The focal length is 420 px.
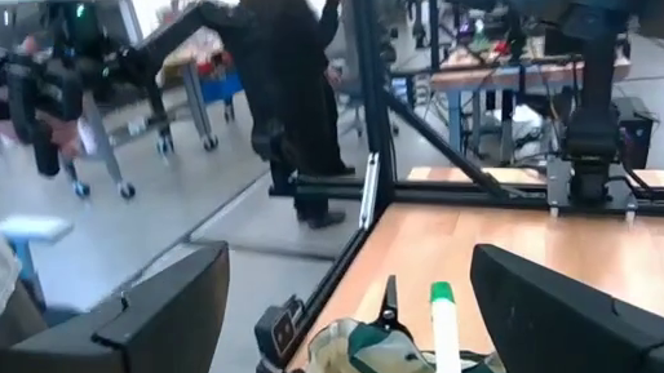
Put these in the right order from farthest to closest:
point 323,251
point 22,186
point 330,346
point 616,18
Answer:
point 22,186
point 323,251
point 330,346
point 616,18

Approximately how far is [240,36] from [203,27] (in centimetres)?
7.9

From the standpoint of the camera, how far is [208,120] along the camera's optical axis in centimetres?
460.4

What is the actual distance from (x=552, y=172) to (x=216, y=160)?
140.39 inches

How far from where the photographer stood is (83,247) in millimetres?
2742

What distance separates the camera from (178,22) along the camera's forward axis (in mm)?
716

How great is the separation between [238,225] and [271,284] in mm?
796

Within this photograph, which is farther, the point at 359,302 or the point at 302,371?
the point at 359,302

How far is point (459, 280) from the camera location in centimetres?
60.6

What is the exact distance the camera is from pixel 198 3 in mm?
747

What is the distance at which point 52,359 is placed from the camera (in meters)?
0.043

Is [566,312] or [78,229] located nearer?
[566,312]

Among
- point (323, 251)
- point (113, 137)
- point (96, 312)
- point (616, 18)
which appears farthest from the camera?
point (113, 137)

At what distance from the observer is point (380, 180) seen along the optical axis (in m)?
0.839

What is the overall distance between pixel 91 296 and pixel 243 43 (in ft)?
6.462

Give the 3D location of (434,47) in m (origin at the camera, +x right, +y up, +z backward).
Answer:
(0.520, 0.710, -2.155)

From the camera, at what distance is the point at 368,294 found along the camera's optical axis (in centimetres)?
60.8

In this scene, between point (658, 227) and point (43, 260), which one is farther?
point (43, 260)

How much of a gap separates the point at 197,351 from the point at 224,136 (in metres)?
4.787

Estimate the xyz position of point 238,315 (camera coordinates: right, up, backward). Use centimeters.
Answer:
(-41.7, -57.3, -183.7)

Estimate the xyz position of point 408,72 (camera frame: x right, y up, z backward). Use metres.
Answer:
(0.385, 0.573, -2.133)

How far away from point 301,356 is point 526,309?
1.570 feet

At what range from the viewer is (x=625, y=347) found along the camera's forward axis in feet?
0.204
